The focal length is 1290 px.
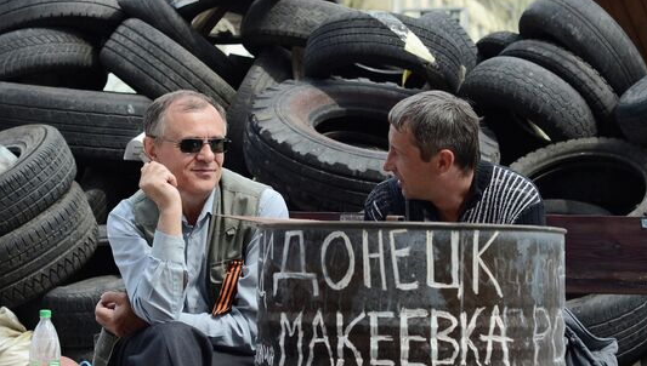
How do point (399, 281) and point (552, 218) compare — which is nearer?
point (399, 281)

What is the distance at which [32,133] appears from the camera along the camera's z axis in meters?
7.83

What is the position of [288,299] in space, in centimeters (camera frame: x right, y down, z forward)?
(-8, 28, 310)

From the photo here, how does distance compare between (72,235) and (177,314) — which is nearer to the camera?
(177,314)

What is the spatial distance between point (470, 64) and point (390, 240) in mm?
5560

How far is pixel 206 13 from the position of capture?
30.6 ft

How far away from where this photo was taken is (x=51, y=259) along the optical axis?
719 cm

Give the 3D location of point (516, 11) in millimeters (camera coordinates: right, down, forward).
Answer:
(7004, -6233, 46899)

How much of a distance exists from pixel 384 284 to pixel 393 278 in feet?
0.09

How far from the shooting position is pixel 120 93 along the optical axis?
28.0ft

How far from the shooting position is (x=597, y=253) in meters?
4.96

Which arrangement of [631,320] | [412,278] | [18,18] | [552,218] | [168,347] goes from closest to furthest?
[412,278]
[168,347]
[552,218]
[631,320]
[18,18]

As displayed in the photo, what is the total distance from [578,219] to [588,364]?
151 centimetres

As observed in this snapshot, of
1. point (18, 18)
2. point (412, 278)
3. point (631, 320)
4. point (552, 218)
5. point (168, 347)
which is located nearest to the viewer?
point (412, 278)

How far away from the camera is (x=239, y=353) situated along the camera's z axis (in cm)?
390

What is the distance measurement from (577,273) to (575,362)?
1393 mm

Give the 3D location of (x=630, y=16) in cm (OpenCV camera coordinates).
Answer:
(231, -126, 975)

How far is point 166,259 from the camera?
3771mm

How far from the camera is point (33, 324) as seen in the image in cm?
725

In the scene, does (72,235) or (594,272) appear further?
(72,235)

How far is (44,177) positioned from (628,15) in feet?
15.7

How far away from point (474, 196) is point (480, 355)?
862 mm

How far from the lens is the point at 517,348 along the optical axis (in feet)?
9.99
